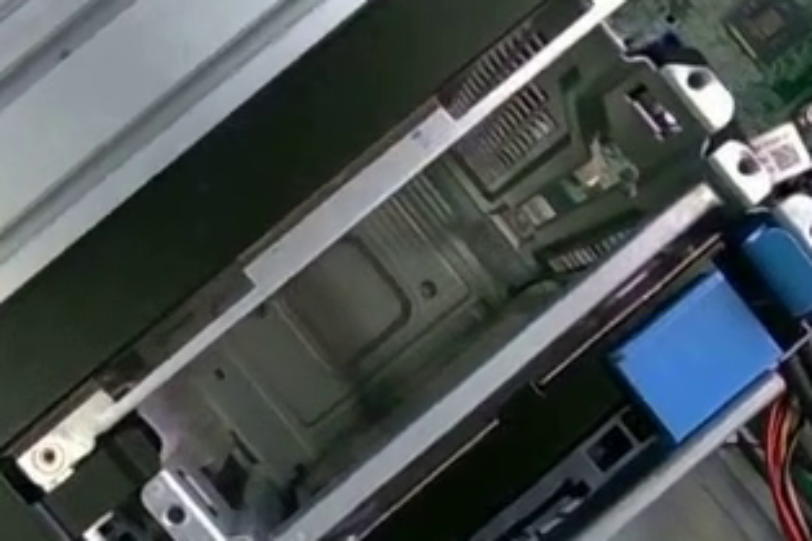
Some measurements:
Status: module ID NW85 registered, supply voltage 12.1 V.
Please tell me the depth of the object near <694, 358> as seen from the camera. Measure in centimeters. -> Roughly 18.8 centimeters.
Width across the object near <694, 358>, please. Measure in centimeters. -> Roughly 2.6 centimeters.
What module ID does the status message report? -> NW85
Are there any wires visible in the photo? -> Yes, near the lower right corner.
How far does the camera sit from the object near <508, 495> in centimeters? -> Roughly 19.2 centimeters.
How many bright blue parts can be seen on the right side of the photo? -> Two.
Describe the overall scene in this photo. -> This is a close view into the inside of some electronic equipment, with metal rails running diagonally across the frame. Between the rails is a recessed metal area with a green circuit board further back. Bright blue parts and some coloured wires sit on the right side.
